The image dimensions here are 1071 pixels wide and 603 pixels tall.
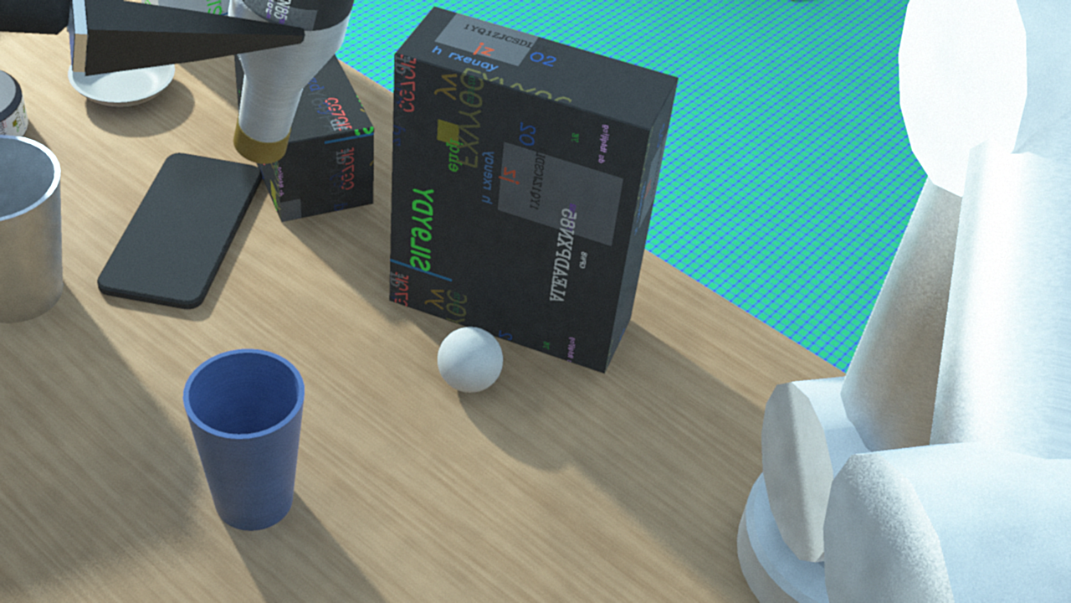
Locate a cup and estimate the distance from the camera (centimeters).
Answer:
(242, 407), 80.2 centimeters

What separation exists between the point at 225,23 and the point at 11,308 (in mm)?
345

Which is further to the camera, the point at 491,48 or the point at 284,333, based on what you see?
the point at 284,333

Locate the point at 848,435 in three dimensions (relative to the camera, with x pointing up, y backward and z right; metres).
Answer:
(-0.070, -0.710, 0.163)

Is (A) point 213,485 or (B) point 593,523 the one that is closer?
(A) point 213,485

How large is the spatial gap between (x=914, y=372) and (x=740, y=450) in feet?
0.79

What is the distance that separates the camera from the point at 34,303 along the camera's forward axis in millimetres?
902

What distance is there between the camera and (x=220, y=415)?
79.6cm

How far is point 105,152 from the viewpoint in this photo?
3.410ft

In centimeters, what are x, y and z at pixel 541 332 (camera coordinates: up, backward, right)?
(-2.1, -91.8, 0.4)

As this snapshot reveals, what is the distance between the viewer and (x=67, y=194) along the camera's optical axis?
1.00 m

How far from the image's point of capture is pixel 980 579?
427 mm

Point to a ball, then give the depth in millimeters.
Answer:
(469, 359), 870 millimeters

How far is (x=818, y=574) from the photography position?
2.557 feet

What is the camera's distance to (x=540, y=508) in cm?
83.8

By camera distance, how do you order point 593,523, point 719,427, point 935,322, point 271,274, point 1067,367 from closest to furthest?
point 1067,367 < point 935,322 < point 593,523 < point 719,427 < point 271,274

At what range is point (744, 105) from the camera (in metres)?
2.19

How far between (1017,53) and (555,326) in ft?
1.47

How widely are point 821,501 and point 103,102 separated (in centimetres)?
64.7
